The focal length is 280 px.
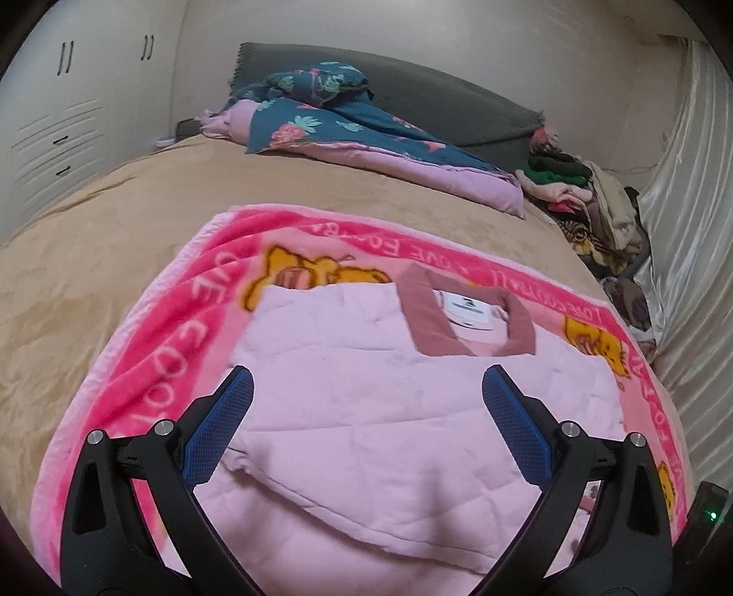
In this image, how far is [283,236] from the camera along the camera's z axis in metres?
0.462

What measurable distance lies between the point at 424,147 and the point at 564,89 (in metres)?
1.615

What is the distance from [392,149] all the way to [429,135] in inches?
10.51

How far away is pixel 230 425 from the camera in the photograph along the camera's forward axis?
8.5 cm

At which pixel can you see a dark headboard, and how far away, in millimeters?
[458,101], 1459 millimeters

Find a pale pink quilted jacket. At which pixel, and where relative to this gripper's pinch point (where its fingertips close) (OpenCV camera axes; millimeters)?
(412, 413), offset (36, 58, 70)

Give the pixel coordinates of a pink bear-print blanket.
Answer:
(174,330)

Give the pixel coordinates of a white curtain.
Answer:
(697, 229)

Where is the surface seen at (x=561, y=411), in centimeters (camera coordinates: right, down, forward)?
(23.2, 14.2, 25.4)

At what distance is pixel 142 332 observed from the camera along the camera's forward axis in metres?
0.262

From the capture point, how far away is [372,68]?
138.0 centimetres

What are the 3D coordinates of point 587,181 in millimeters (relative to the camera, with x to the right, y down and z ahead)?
(1381, -687, 1256)

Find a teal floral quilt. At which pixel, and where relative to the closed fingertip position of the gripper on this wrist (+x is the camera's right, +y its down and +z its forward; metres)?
[348,129], offset (-0.069, -0.692, 0.874)

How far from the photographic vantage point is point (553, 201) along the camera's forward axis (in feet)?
4.236

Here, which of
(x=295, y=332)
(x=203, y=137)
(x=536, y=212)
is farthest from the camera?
(x=536, y=212)

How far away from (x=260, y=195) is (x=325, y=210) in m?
0.182

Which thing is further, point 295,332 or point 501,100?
point 501,100

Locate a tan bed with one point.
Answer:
(92, 239)

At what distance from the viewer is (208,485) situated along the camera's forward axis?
153 millimetres

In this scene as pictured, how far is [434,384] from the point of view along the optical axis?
231 millimetres

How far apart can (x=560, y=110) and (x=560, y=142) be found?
27.4 cm

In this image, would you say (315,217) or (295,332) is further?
(315,217)

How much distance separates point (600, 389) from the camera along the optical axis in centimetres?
28.8
